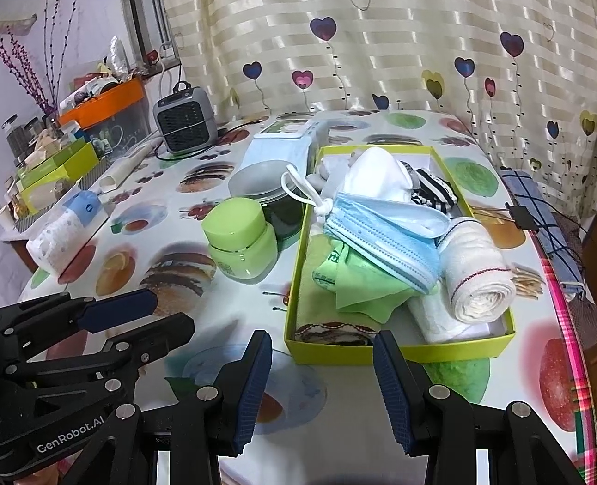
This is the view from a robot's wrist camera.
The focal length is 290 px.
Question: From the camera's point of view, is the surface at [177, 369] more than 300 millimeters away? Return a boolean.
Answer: False

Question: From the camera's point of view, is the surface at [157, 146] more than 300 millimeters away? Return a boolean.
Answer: True

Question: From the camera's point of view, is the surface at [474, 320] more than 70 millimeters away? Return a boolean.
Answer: True

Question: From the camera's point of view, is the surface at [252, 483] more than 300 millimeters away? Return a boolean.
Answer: False

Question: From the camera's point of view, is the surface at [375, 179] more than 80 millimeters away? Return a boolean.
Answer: True

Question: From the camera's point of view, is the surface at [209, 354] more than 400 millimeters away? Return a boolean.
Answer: False

